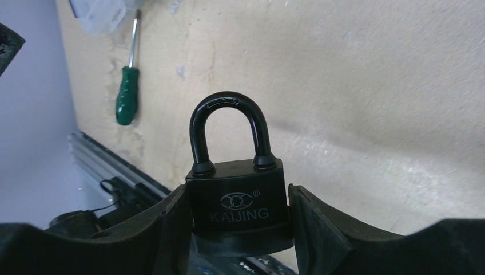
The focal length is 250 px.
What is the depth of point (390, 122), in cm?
17.6
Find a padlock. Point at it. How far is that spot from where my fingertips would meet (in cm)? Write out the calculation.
Where the fingertips would meet: pixel (243, 185), depth ≈ 14.8 cm
Padlock: pixel (236, 189), depth ≈ 12.4 cm
Forward = object depth - fingertip depth = 12.4 - 14.8 = -2.4 cm
Right of the fingertips ≈ -0.3 cm
Down from the fingertips ≈ -0.2 cm
Distance = sqrt(forward^2 + right^2 + down^2) = sqrt((-2.4)^2 + (-0.3)^2 + (-0.2)^2) = 2.4 cm
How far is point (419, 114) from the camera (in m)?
0.165
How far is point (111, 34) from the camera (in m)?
0.361
